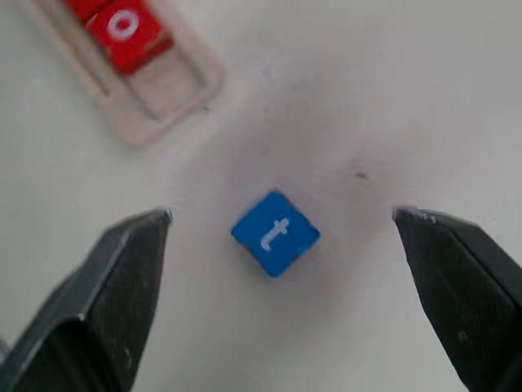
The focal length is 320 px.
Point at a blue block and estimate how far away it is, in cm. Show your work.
Position in the image: (274, 232)
Opposite edges: (252, 209), (298, 258)
Span in pixels = √((298 − 252)² + (258 − 209)²) = 67 px
Actual span ≈ 2.8 cm
Depth = focal length × actual span / span in pixels = 320 × 2.8 / 67 = 13.4 cm
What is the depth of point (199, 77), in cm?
17.3
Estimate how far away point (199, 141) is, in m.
0.170
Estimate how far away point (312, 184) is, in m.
0.166
